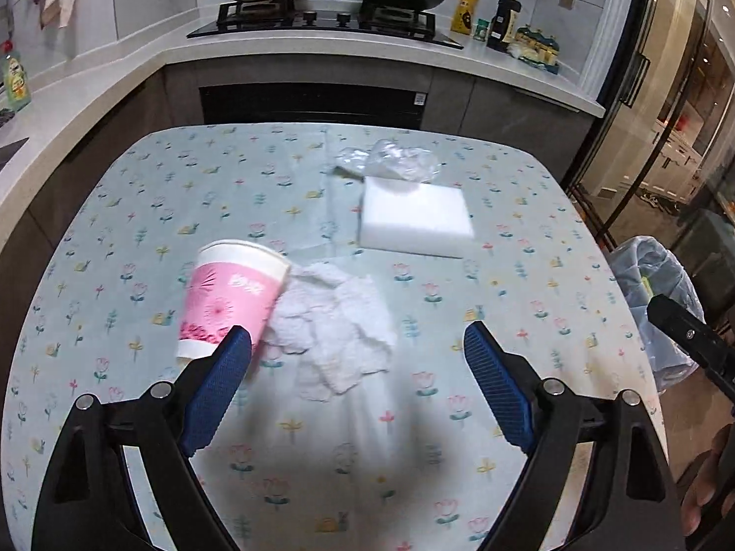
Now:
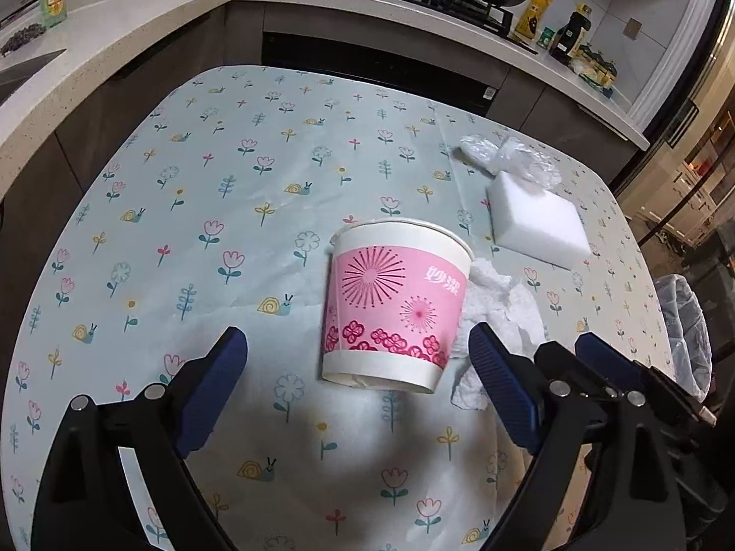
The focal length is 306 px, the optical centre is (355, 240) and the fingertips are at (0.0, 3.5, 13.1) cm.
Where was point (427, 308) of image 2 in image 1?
[225, 306]
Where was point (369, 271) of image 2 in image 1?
[196, 283]
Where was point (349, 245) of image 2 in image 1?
[195, 267]
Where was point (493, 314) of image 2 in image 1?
[314, 311]
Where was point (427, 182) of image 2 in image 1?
[298, 203]
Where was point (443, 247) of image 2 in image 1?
[252, 258]
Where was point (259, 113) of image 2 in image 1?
[170, 172]
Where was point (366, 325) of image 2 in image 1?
[187, 322]
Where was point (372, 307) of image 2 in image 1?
[192, 308]
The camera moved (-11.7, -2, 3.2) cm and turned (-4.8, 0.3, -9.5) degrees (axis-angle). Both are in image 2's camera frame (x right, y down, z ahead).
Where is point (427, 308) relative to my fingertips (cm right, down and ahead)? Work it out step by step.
Same point in image 1: (225, 306)
Lens distortion: too large to triangulate
Estimated depth ≈ 13.7 cm
Right of the camera ≈ 3.4 cm
Down from the camera ≈ 3.2 cm
From the fingertips = (right, down, depth) − fingertips = (3.4, 3.2, 13.7) − (0.0, 3.5, 13.1) = (3.4, -0.3, 0.6) cm
Between the fingers? maybe
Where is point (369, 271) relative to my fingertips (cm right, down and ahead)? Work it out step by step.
Same point in image 1: (196, 283)
Lens distortion: too large to triangulate
Estimated depth ≈ 15.4 cm
Right of the camera = (x − centre x) × depth / focal length = (369 − 355) × 15.4 / 306 = 0.7 cm
Down from the camera = (y − centre y) × depth / focal length = (271 − 240) × 15.4 / 306 = 1.6 cm
From the fingertips = (right, down, depth) − fingertips = (0.7, 1.6, 15.4) − (0.0, 3.5, 13.1) = (0.7, -1.9, 2.3) cm
Between the fingers? no
